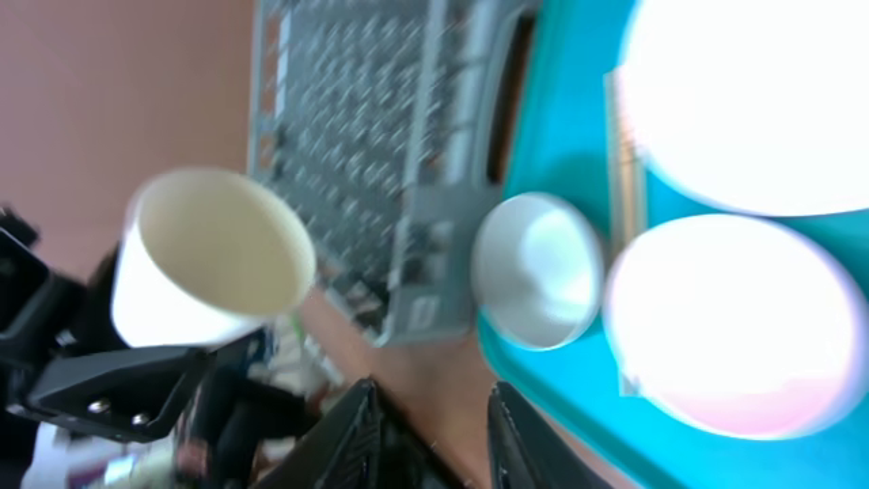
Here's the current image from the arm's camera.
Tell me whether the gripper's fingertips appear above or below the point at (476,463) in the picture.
Above
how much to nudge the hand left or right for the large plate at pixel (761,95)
Right by 0.19 m
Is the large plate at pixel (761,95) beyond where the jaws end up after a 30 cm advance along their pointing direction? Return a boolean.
False
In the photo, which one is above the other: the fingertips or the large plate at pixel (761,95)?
The large plate at pixel (761,95)
